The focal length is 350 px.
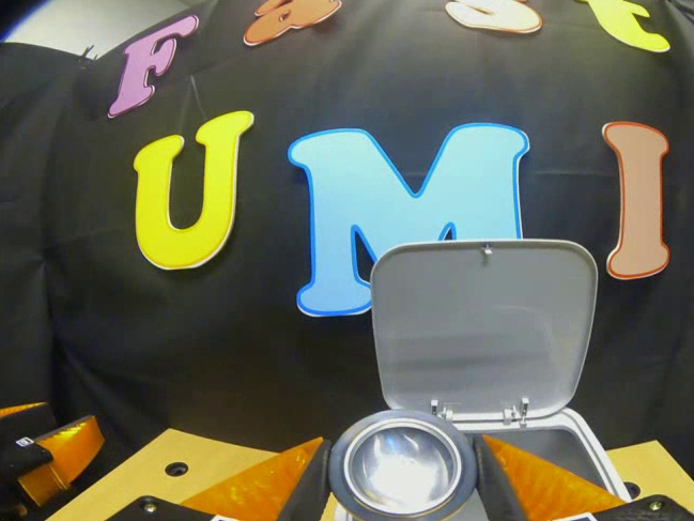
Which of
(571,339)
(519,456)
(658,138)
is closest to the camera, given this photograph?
(519,456)

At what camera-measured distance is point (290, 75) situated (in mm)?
516

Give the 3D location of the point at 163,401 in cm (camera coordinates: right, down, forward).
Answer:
(-43.0, 33.6, 62.7)

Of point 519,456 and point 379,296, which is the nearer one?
point 519,456

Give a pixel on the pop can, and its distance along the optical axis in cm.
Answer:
(404,468), 10.3 cm

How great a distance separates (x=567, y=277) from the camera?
222 millimetres

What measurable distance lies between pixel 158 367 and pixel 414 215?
0.61 metres

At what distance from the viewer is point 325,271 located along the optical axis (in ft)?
1.60

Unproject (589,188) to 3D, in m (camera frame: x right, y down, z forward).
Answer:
(0.342, -0.131, 0.394)

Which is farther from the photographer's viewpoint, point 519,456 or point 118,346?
point 118,346

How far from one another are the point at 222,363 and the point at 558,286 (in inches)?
21.61

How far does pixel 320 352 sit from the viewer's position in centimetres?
50.9

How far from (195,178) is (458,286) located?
0.51 metres

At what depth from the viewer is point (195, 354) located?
0.58 metres

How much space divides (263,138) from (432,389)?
48.4 cm

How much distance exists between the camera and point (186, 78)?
0.59 meters

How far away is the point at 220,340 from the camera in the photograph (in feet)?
1.83

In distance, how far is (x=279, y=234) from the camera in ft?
1.68
